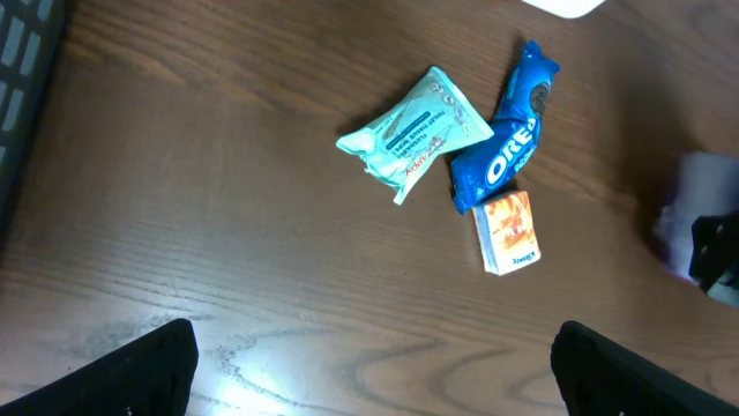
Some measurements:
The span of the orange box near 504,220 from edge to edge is 5.4 cm.
